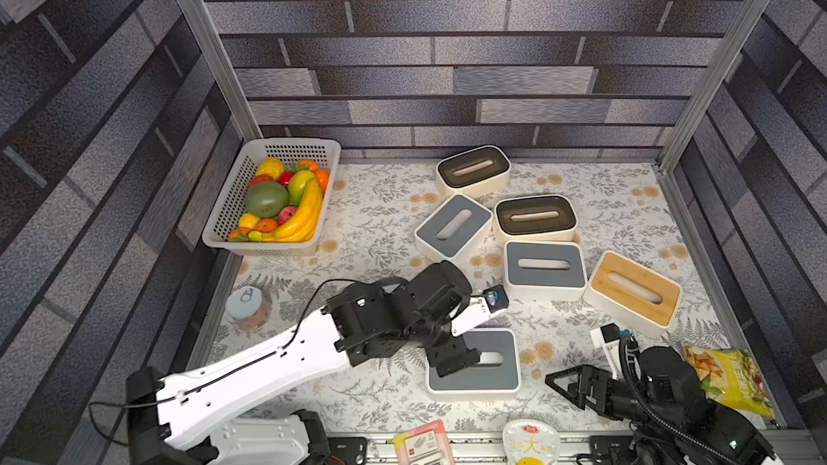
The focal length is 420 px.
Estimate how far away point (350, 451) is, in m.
0.761
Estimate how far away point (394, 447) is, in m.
0.768
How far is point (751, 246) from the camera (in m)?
0.933
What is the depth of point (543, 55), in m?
1.028
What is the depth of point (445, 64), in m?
1.040
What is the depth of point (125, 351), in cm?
73.2
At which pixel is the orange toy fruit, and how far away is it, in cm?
(322, 176), 111.2 cm
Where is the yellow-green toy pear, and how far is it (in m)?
(298, 180), 1.076 m
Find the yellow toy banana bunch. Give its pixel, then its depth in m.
(300, 228), 0.976 m
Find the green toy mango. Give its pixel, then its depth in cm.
(266, 199), 103.0 cm
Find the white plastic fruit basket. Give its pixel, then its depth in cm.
(272, 198), 104.1 cm
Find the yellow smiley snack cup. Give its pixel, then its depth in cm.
(531, 446), 68.9 cm
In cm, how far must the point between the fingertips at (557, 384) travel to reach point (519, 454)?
13.4
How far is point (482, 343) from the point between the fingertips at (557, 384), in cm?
15.9
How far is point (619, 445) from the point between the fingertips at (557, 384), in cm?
16.7
